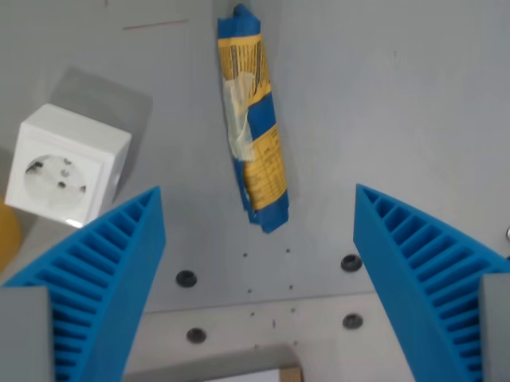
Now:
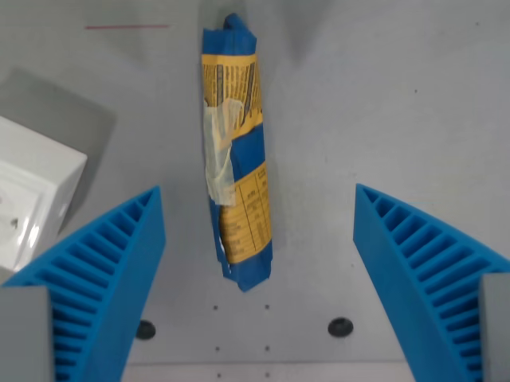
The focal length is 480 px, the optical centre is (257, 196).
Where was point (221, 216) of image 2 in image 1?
[244, 170]
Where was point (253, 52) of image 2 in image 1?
[259, 32]
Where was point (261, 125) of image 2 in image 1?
[270, 93]
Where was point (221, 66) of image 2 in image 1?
[234, 46]
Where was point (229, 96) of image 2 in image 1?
[242, 70]
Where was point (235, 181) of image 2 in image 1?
[253, 139]
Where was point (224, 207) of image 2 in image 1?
[246, 162]
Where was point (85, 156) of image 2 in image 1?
[130, 134]
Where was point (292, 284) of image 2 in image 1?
[308, 228]
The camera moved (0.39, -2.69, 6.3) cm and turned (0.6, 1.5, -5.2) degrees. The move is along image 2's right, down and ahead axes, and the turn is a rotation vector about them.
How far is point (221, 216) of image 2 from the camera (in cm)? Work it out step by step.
Match in image 1: (244, 170)
Lens distortion: small
Without the rotation = (244, 170) rotated by (-0.6, -1.5, 5.2) degrees = (234, 173)
Parallax in y = 173 - 216 = -43 px
Pixels from centre = 173 - 196 = -23 px
Depth = (focal length · move down - pixels from centre · move ahead) / parallax = (480 · (-2.69) - (-23) · 6.3) / (-43) = (-1291.2 - (-144.9)) / (-43) = -1146.3 / (-43) = 26.7 cm
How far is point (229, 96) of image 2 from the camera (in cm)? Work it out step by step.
Match in image 1: (242, 70)
Lens distortion: small
Without the rotation = (242, 70) rotated by (-0.6, -1.5, 5.2) degrees = (241, 74)
Parallax in y = 74 - 96 = -22 px
Pixels from centre = 74 - 196 = -122 px
Depth = (focal length · move down - pixels from centre · move ahead) / parallax = (480 · (-2.69) - (-122) · 6.3) / (-22) = (-1291.2 - (-768.6)) / (-22) = -522.6 / (-22) = 23.8 cm
